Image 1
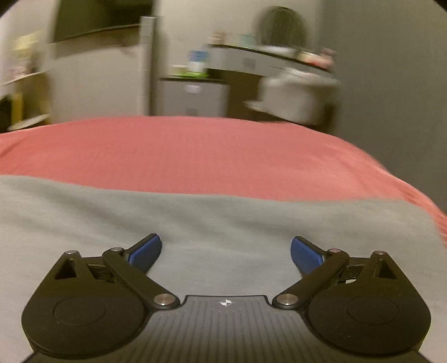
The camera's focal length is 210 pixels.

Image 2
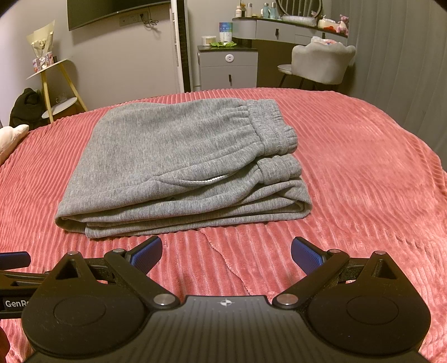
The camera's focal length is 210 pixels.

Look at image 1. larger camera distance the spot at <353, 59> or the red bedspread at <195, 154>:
the spot at <353, 59>
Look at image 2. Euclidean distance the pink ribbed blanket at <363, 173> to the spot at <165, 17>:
1.91 meters
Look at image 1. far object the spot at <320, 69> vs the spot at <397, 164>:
the spot at <320, 69>
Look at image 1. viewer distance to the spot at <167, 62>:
1.43 meters
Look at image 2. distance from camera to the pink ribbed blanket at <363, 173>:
0.35 meters
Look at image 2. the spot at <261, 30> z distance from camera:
1.19 meters
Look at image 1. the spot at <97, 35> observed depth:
1.17 meters
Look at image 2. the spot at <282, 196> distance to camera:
0.26 meters
